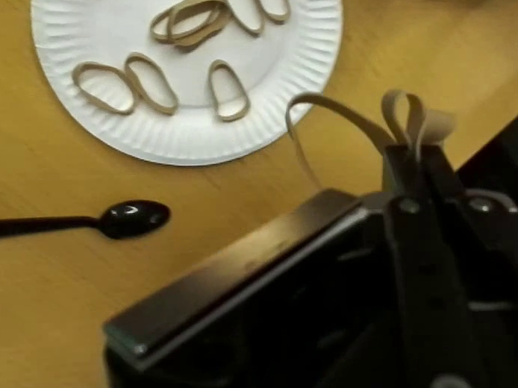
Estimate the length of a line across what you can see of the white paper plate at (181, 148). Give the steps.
Real span ≈ 22.7 cm
Edges: (30, 13), (342, 13)
Span in the image = 342 - 30 = 312 px
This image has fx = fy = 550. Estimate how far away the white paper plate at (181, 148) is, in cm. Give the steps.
Depth = focal length * real span / span in the image = 550 * 22.7 / 312 = 40.0 cm
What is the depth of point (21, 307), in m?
0.467
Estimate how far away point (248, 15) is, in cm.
42.8
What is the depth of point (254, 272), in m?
0.102
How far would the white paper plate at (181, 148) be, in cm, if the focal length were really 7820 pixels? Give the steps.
Depth = focal length * real span / span in the image = 7820 * 22.7 / 312 = 569.0 cm
